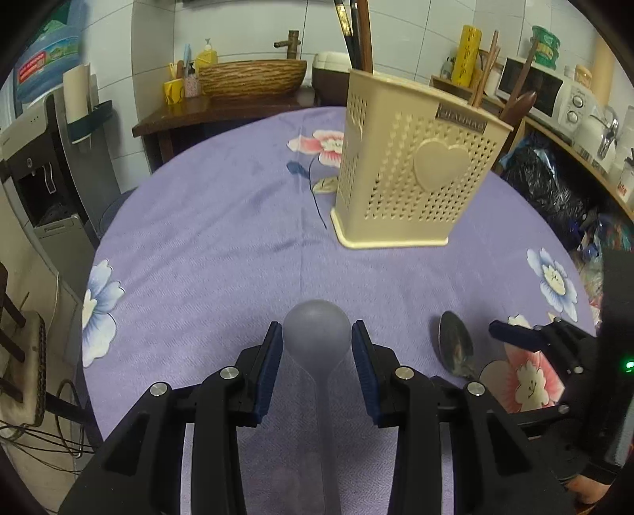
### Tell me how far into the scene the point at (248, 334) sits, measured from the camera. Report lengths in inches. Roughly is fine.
approximately 6 in

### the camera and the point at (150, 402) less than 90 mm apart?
yes

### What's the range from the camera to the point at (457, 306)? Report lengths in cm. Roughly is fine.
approximately 20 cm

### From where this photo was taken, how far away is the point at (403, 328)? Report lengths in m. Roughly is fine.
approximately 0.18 m

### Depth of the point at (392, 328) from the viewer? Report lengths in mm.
approximately 179 mm

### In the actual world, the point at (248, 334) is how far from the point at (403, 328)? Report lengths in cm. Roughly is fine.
approximately 12 cm

